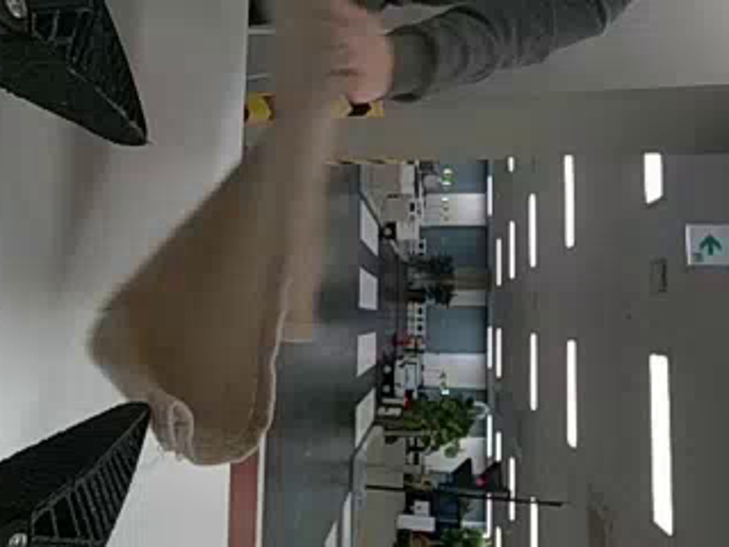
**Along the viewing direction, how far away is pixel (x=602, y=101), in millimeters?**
2096 millimeters

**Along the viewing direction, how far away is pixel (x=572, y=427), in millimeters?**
5829 millimeters

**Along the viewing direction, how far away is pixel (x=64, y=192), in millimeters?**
304 millimeters

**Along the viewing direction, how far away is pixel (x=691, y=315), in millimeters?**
3322 millimeters

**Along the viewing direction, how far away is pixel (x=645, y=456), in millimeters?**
3953 millimeters

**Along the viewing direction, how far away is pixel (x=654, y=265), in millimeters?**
3824 millimeters

